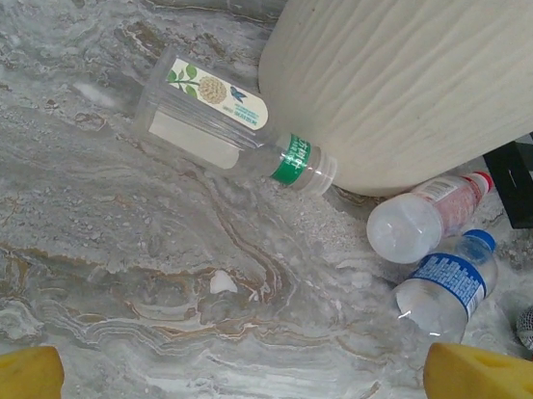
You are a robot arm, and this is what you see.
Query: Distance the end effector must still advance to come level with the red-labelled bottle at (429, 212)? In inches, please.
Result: 8.5
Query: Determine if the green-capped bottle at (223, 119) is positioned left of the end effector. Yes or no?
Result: yes
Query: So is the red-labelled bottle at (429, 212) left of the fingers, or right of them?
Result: right
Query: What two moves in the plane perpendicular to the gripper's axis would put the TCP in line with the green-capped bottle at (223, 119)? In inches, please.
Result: left 0.5, then up 0.9
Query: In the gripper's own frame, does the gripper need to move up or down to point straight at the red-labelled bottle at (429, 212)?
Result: down
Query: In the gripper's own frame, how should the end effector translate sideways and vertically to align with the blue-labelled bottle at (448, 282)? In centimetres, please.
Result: right 16.6, then down 9.9
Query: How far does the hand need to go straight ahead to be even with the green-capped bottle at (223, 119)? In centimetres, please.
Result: 20.4
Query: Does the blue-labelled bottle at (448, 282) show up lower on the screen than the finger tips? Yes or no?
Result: no
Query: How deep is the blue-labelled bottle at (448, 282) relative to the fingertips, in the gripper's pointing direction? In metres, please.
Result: 0.183
